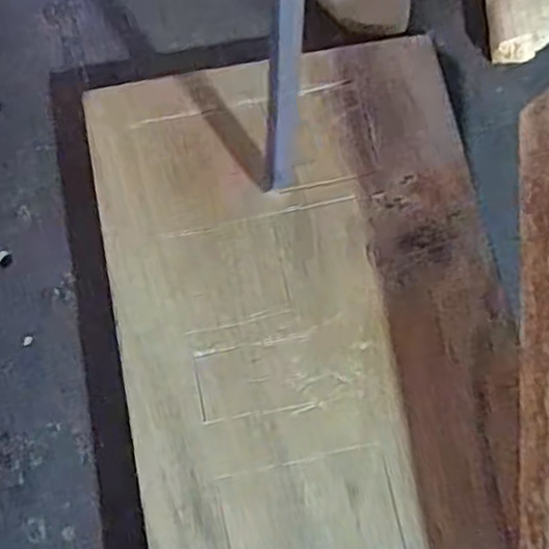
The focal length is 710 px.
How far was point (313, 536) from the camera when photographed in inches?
9.53

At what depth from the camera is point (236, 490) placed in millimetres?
244

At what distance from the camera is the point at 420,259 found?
271 mm

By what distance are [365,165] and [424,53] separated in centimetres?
5.4

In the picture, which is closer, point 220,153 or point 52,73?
point 220,153

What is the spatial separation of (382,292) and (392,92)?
82mm

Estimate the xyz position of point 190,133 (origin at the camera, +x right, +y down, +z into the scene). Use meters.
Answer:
(-0.033, -0.055, 0.278)

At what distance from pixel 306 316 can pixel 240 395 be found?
38 millimetres

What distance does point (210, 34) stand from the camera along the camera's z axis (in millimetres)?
317

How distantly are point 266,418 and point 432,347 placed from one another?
0.214 ft

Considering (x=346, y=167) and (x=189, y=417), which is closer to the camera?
(x=189, y=417)

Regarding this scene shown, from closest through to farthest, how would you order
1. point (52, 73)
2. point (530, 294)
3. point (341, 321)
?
point (530, 294)
point (341, 321)
point (52, 73)

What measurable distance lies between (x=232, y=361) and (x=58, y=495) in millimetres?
86

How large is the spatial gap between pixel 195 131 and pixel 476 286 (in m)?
0.122

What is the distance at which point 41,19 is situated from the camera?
0.311 meters

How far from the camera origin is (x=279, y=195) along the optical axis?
10.77 inches

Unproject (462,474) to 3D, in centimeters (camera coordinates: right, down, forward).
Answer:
(6.5, 7.0, 25.3)

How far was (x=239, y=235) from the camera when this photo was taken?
0.268 metres

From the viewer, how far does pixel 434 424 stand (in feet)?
0.838

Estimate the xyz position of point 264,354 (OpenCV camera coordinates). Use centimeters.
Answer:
(-0.4, 2.9, 25.8)

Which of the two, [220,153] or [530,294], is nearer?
[530,294]

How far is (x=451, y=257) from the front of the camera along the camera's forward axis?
27.2cm

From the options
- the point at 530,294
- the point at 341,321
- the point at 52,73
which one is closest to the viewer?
the point at 530,294
